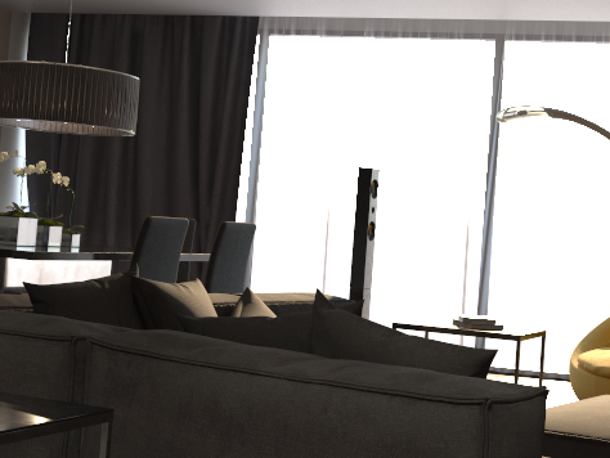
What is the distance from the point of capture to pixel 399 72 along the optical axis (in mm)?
8521

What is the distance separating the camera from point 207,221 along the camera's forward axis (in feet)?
29.1

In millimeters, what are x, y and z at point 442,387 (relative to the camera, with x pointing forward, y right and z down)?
(2151, 261, 302)

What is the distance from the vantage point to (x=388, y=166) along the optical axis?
851cm

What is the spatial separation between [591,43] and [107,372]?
6.18 meters

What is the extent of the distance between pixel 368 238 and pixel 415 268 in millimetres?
3034

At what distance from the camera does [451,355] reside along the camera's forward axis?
8.15 ft

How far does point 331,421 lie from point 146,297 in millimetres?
1679

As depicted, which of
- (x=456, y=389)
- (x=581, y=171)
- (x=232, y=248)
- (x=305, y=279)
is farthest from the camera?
(x=305, y=279)

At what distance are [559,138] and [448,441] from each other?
20.4ft

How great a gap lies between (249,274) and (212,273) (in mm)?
2763

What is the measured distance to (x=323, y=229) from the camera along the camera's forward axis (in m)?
8.68

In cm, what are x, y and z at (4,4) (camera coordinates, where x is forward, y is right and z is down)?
(888, -229, -173)

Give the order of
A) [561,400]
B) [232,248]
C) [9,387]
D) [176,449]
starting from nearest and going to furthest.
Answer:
1. [176,449]
2. [9,387]
3. [232,248]
4. [561,400]

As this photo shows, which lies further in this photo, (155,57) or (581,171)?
(155,57)

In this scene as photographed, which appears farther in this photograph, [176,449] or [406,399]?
[176,449]

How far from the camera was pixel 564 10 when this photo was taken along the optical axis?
7.25m

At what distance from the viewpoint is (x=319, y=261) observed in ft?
28.5

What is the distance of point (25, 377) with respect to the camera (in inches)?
108

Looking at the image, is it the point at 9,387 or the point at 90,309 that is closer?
the point at 9,387

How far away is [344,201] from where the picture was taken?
28.4ft

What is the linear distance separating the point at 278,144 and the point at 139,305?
5067mm

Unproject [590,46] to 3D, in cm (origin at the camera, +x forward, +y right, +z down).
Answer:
(799, 206, -132)
